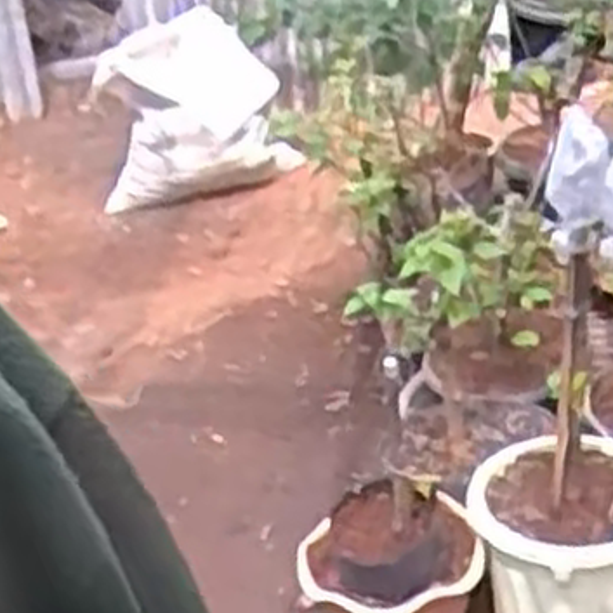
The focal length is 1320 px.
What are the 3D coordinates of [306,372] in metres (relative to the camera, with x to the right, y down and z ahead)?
(0.001, 0.124, 2.479)

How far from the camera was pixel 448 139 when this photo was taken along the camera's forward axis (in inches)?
109.91

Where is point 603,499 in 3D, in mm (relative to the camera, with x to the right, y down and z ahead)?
(378, 244, 1651)

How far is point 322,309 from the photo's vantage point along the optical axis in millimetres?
2777

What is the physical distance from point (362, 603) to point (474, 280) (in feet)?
1.945

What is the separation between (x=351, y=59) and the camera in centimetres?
256.9

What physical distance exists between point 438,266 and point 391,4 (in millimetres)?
1162

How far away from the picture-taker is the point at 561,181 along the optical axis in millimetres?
1483

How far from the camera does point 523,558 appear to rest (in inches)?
62.58

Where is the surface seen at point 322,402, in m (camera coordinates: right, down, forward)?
(0.029, 0.174, 2.402)

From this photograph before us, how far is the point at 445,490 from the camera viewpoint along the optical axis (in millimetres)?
1804

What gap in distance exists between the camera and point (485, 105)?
2.788m

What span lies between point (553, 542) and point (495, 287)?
1.848 feet

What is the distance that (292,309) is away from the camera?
2.804 meters

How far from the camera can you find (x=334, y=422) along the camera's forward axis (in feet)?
7.629

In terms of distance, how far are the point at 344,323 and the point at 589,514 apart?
107.8cm
